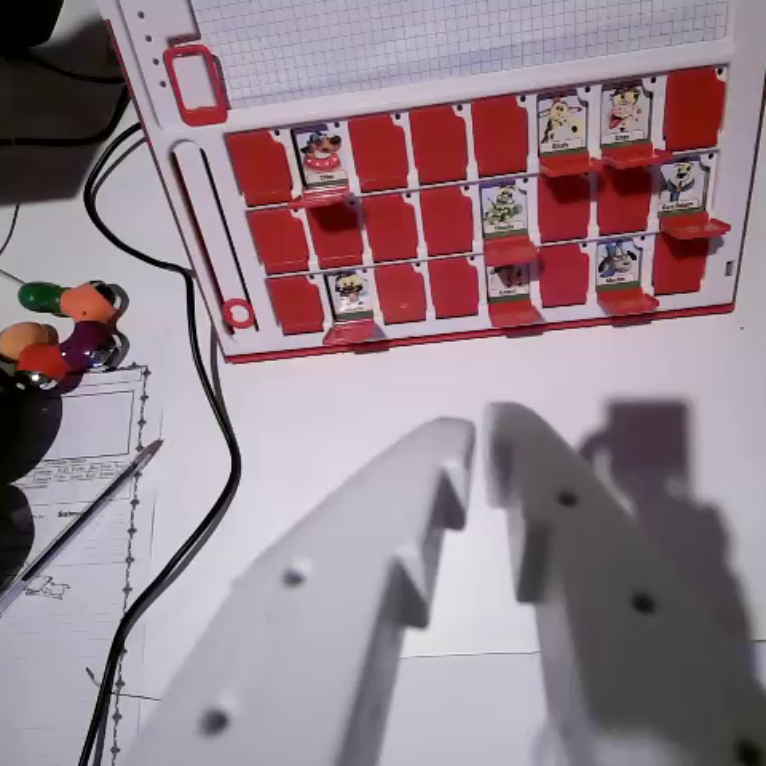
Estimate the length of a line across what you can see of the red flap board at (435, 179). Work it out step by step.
Real span ≈ 30.8 cm
Endpoints: (165, 179), (752, 179)
Apparent span = 752 − 165 = 587 px
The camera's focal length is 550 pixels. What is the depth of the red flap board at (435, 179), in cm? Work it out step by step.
Distance = focal length × real span / apparent span = 550 × 30.8 / 587 = 28.9 cm
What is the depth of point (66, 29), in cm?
45.2
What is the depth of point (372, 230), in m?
0.31
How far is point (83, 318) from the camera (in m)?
0.36
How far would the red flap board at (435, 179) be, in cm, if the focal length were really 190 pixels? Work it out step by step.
Distance = focal length × real span / apparent span = 190 × 30.8 / 587 = 10.0 cm
